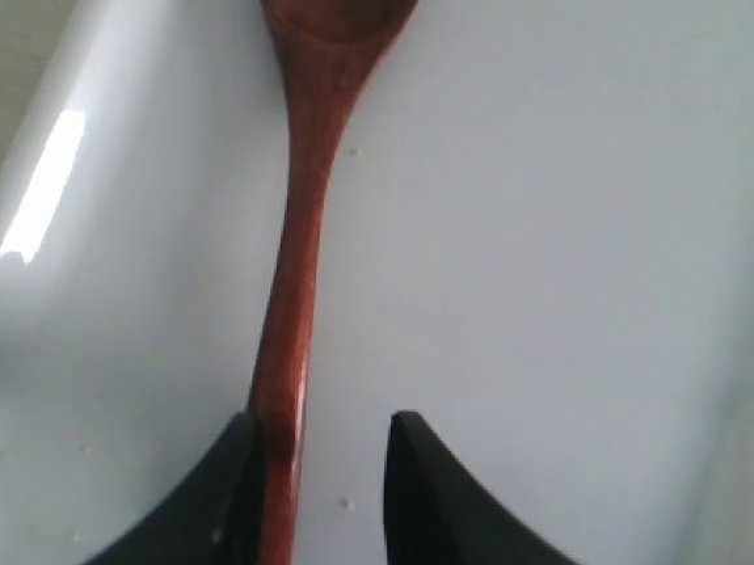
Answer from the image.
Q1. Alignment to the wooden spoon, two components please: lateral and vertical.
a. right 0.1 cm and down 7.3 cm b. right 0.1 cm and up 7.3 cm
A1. b.

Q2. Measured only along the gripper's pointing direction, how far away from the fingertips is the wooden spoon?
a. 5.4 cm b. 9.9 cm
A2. a.

